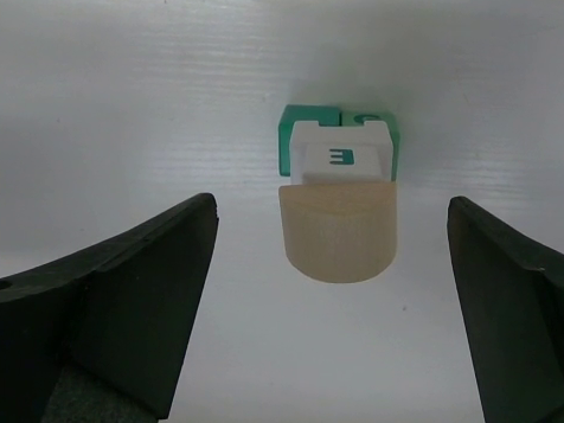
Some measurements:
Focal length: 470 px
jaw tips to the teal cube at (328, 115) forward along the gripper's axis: 0.089 metres
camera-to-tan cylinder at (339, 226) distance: 0.160 metres
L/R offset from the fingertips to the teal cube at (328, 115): 0.005 metres to the left
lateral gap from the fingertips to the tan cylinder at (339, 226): 0.003 metres to the right
